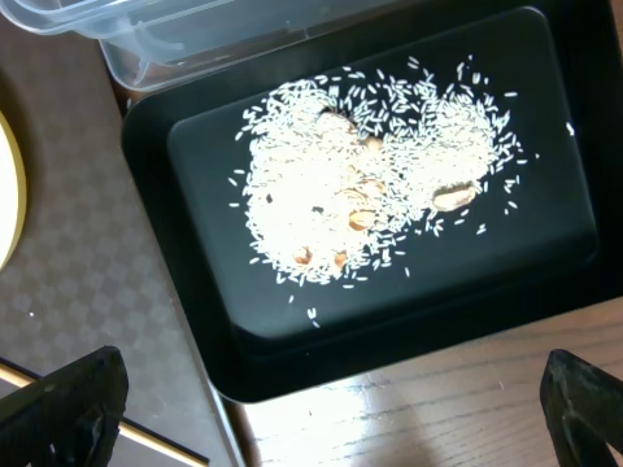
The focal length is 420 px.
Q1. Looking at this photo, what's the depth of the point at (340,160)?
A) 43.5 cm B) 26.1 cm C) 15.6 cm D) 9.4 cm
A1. B

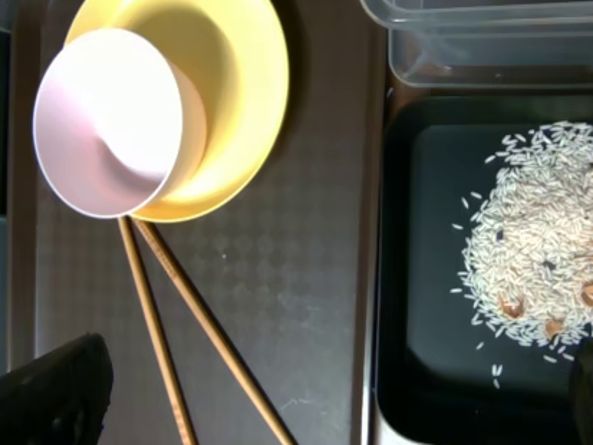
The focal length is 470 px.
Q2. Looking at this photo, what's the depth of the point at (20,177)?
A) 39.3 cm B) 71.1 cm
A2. A

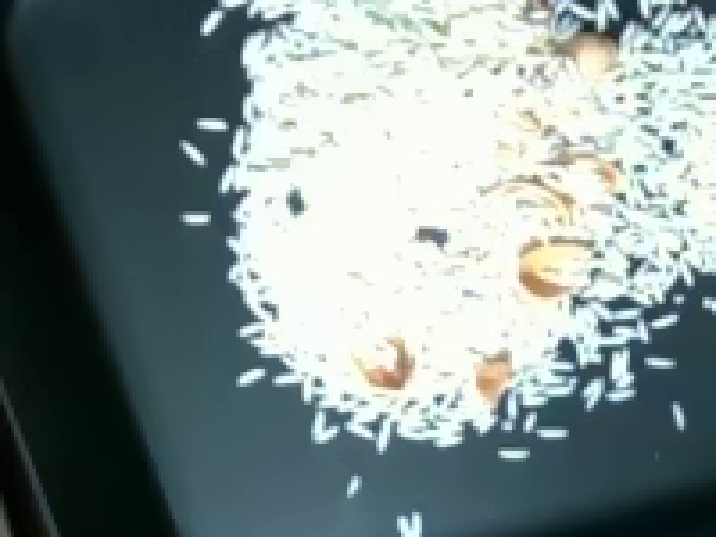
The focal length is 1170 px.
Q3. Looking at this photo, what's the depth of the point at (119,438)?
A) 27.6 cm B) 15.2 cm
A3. A

